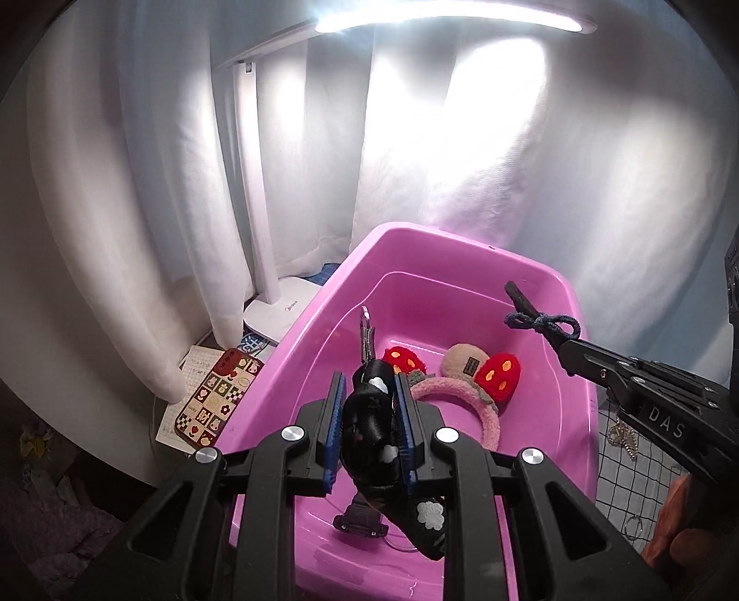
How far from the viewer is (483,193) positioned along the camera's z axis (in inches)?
10.70

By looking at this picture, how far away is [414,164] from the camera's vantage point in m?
0.372

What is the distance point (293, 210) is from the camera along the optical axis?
1.293 ft

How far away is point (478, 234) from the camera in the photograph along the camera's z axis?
0.312m

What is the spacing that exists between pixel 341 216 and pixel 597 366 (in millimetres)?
467

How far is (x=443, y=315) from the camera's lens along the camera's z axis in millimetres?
390

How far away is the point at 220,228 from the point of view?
0.292 meters

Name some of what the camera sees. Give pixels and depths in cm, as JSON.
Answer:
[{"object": "black keychain pouch", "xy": [370, 416], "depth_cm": 10.0}, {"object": "white desk lamp", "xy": [273, 296], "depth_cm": 45.6}, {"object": "pink tub", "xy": [324, 310], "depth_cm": 23.1}, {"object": "patterned card", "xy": [215, 402], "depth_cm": 33.8}]

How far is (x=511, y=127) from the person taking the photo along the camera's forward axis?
0.696 ft

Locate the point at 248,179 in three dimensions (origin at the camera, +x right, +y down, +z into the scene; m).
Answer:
(-0.153, -0.165, 0.309)

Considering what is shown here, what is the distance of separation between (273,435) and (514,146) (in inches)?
11.84

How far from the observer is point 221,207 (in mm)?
287

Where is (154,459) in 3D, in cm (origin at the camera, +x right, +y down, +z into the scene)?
(-42.9, 29.9, 38.4)

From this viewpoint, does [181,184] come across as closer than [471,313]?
Yes

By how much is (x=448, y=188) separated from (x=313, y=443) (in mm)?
299

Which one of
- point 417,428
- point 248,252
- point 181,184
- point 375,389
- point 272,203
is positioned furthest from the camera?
point 248,252

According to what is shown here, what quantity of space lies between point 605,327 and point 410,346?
29.9cm

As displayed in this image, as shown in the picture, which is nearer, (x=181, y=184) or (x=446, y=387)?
(x=181, y=184)
